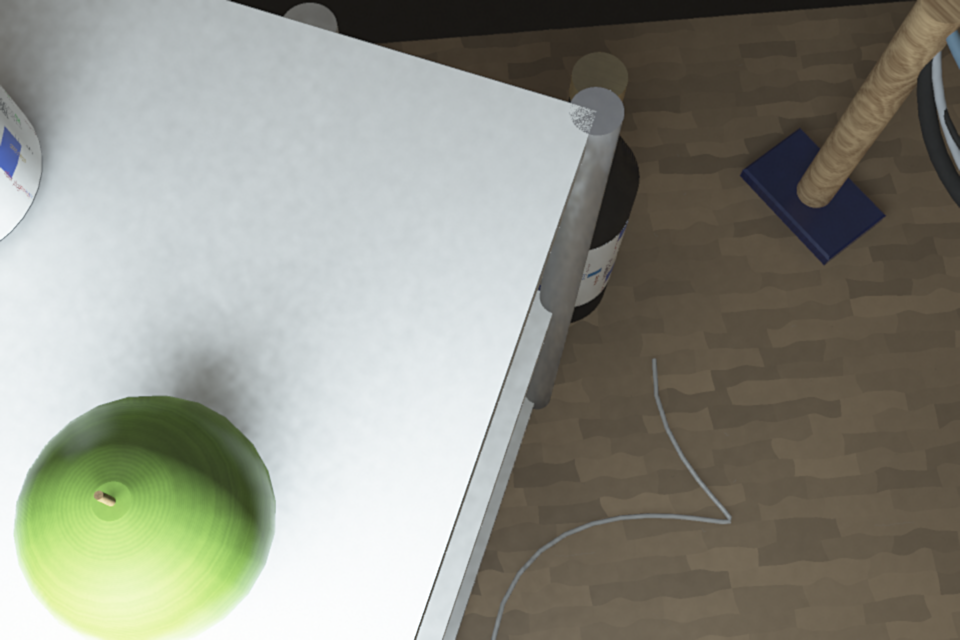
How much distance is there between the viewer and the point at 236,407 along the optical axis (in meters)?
0.36

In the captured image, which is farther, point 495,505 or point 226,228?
point 495,505

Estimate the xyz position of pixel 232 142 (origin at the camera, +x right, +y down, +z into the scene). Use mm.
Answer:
(-94, -67, 396)

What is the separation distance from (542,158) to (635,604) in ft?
1.51

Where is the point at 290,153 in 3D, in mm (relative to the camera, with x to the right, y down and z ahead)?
(-72, -63, 395)

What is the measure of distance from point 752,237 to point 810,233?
0.148 ft

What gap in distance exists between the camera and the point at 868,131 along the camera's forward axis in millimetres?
727

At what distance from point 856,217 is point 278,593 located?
64.5 cm

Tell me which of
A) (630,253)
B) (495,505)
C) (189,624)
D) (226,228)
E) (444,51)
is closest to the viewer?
(189,624)

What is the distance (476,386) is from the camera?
1.199ft

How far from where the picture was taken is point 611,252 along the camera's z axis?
71.5 centimetres

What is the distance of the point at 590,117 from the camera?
400mm

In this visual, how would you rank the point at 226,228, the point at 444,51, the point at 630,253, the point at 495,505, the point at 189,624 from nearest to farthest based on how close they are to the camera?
the point at 189,624 < the point at 226,228 < the point at 495,505 < the point at 630,253 < the point at 444,51

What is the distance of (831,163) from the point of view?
0.78 meters

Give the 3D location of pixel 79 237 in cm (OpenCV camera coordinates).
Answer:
(-14.7, -3.0, 38.4)

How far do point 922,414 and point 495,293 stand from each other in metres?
0.55

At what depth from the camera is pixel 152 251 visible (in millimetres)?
382

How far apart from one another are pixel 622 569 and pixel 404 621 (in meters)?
0.45

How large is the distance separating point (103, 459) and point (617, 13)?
100.3 cm

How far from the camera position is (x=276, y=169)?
39.3 centimetres

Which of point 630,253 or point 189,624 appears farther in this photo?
point 630,253

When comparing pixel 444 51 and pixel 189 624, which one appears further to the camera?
pixel 444 51

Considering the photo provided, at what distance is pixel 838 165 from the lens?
2.549 feet
